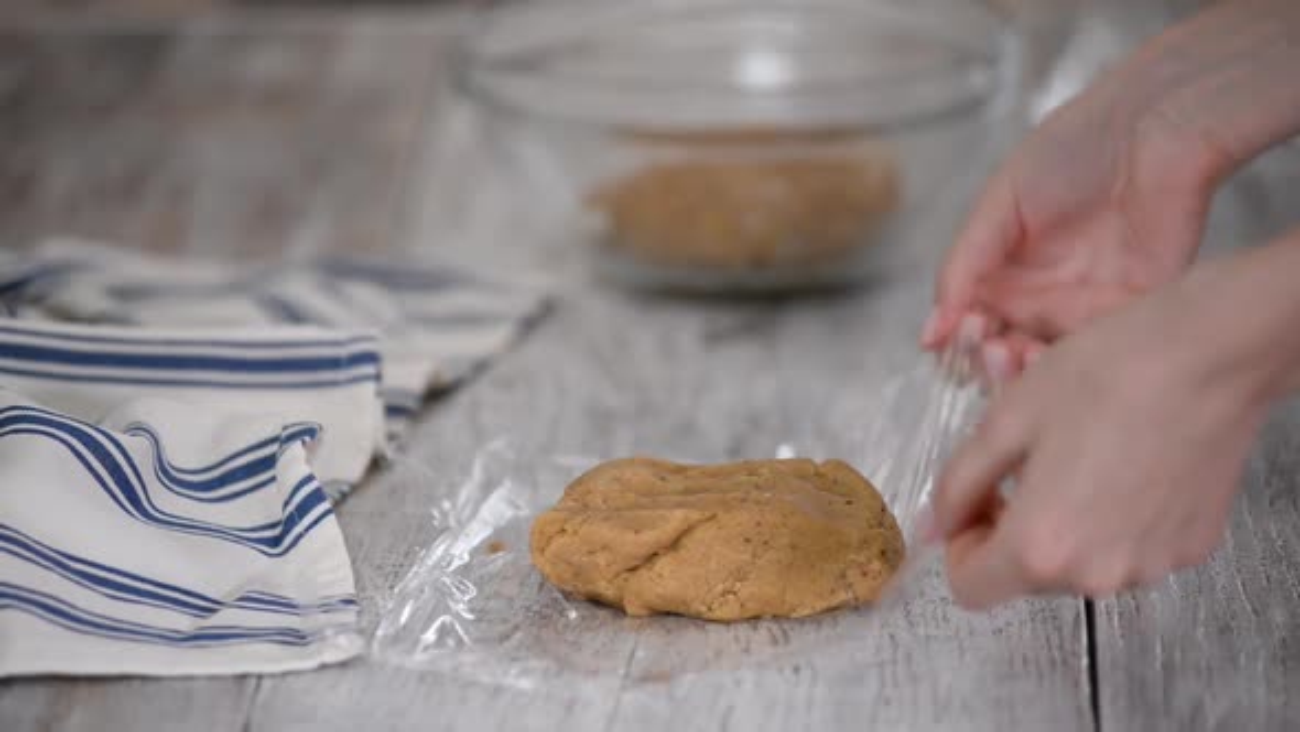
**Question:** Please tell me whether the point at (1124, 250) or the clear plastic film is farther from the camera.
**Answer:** the point at (1124, 250)

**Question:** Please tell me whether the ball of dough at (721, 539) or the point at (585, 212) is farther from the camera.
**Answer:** the point at (585, 212)

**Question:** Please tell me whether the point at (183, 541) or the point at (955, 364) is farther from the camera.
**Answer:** the point at (955, 364)

